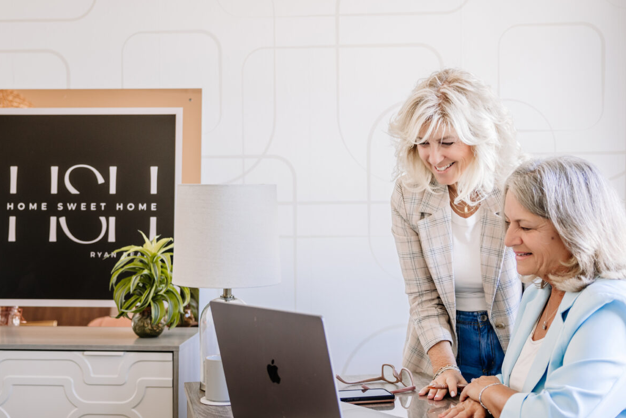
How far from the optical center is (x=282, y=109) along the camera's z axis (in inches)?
113

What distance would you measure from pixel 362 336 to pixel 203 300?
740mm

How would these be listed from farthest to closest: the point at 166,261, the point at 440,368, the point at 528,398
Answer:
the point at 166,261 > the point at 440,368 > the point at 528,398

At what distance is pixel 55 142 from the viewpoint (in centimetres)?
291

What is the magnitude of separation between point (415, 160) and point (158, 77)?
1426 mm

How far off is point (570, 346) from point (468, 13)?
6.49 ft

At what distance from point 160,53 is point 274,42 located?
0.52 metres

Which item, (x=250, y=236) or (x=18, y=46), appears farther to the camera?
(x=18, y=46)

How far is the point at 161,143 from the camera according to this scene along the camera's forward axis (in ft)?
9.46

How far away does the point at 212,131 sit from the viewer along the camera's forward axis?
2.87m

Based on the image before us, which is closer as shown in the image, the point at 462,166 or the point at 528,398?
the point at 528,398

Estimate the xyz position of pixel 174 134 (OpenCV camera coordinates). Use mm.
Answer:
(-634, -339, 2876)

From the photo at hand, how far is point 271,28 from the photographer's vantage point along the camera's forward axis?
2868mm

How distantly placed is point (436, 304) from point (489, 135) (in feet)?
1.81

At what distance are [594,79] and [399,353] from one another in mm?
1505

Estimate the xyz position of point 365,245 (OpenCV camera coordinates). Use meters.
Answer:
(0.24, 0.16, 2.83)

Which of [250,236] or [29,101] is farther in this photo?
[29,101]

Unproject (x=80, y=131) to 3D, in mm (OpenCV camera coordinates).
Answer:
(-1071, -356, 2900)

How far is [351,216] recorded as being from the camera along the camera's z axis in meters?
2.84

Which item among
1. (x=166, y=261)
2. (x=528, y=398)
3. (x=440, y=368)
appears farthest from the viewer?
(x=166, y=261)

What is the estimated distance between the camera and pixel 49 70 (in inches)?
115

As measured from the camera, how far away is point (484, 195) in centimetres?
193

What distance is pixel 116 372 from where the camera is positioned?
2.46m
